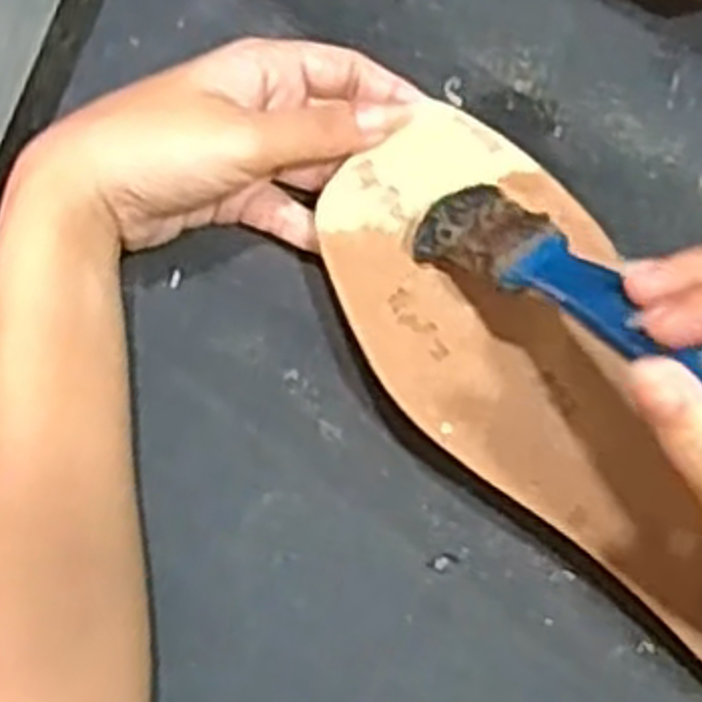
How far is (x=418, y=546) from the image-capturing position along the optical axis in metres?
0.415

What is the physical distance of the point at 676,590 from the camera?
0.385 metres

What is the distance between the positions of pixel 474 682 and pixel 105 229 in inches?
7.29

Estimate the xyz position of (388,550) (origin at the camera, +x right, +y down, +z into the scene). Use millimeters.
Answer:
(12, 66, 416)

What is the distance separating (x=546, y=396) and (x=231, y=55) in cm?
15.0

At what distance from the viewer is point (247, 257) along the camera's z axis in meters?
0.445

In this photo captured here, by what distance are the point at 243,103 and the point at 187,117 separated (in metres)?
0.023

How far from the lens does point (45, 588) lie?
0.366 m

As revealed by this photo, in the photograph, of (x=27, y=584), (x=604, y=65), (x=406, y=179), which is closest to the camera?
(x=27, y=584)

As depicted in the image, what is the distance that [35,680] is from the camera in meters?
0.357

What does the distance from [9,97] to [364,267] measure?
0.434 ft

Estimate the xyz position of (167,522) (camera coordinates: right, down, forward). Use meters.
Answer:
(-0.061, 0.057, 0.424)

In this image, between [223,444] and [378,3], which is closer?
[223,444]

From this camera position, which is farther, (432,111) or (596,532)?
(432,111)

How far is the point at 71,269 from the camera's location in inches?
15.55

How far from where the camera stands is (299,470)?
42.8 centimetres

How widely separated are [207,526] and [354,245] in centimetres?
10.5

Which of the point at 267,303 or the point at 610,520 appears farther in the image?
the point at 267,303

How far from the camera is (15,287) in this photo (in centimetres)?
39.2

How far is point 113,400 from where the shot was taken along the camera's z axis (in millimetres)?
399

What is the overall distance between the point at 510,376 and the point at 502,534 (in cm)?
5.7

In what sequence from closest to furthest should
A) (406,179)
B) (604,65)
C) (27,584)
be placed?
(27,584) → (406,179) → (604,65)

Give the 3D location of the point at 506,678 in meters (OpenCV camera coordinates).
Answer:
(0.050, 0.105, 0.402)
